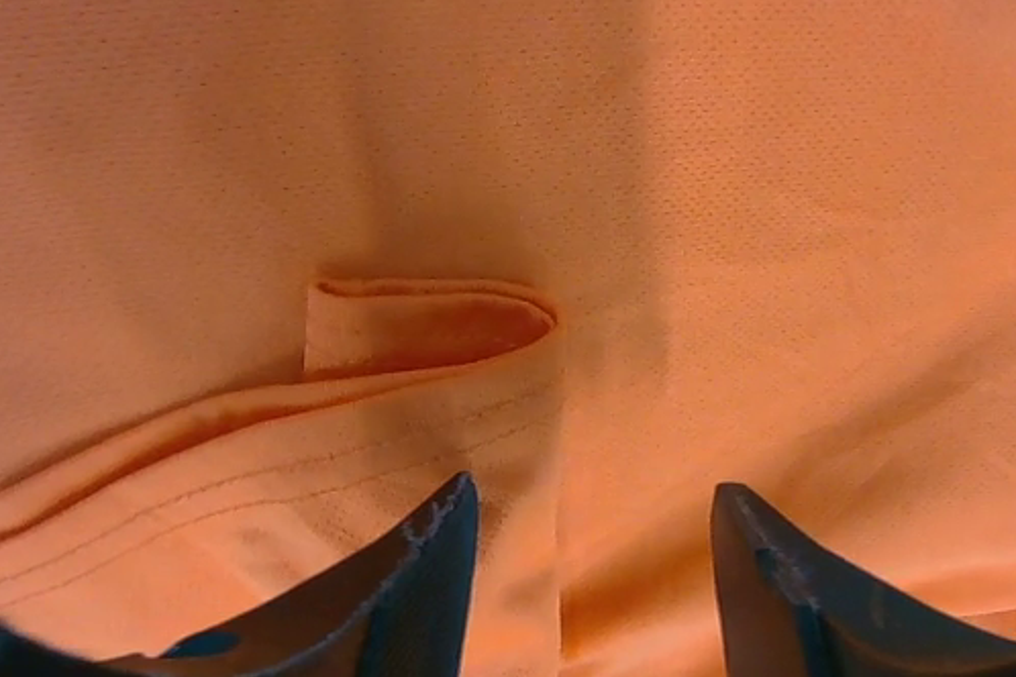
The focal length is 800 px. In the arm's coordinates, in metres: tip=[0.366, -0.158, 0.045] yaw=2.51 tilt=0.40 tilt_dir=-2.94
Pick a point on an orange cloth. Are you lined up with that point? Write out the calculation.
Orange cloth: pixel (604, 204)
Where the gripper would land: (573, 427)
Offset right in the image ≈ 0.009 m
Offset up in the image ≈ 0.044 m
Image right, in the arm's axes = (cos(yaw), sin(yaw)) = (cos(2.51), sin(2.51)) = (-0.807, 0.590)
Image up, in the arm's axes = (-sin(yaw), cos(yaw)) = (-0.590, -0.807)
Move = offset right × image right + offset up × image up = 0.009 × (-0.807, 0.590) + 0.044 × (-0.590, -0.807) = (-0.033, -0.030) m
Target = tip + move = (0.366, -0.158) + (-0.033, -0.030) = (0.333, -0.188) m
Distance to move = √((-0.033)² + (-0.030)²) = 0.045 m
Lined up (within 0.02 m)? 0.045 ≥ 0.02, so no
